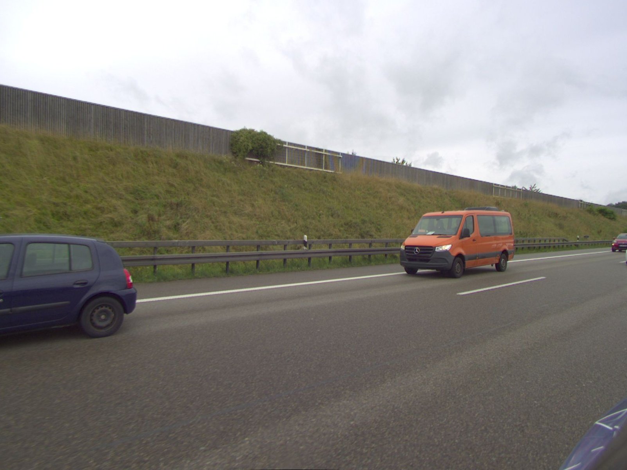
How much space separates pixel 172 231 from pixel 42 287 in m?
13.2

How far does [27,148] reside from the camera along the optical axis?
1770 cm

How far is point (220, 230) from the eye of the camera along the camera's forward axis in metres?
19.2

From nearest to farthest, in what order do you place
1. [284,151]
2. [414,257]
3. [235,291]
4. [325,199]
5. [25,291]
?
[25,291], [235,291], [414,257], [325,199], [284,151]

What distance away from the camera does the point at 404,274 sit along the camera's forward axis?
13.8 meters

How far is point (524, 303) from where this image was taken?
326 inches

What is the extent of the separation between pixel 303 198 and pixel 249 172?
4076mm

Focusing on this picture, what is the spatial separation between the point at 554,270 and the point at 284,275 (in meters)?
10.7

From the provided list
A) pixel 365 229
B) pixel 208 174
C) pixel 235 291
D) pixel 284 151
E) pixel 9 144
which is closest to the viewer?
pixel 235 291

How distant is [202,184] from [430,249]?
1397cm

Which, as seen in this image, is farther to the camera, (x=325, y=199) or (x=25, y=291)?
(x=325, y=199)

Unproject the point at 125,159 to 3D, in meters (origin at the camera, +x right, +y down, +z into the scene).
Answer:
(-10.28, -3.93, 20.71)

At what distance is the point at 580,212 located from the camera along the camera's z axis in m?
71.9

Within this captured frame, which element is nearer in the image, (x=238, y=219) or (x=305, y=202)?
(x=238, y=219)

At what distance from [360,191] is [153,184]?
17322 mm

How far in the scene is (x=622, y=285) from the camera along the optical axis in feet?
37.8

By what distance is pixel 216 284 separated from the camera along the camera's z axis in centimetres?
1086

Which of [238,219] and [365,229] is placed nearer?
[238,219]

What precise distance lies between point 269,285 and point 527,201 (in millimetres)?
58774

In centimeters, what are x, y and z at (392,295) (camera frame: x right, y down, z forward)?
(184, 136, 928)

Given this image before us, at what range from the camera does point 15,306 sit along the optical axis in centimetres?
463

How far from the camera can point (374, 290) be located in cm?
989

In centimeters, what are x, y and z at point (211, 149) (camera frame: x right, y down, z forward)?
(-707, -570, 2652)
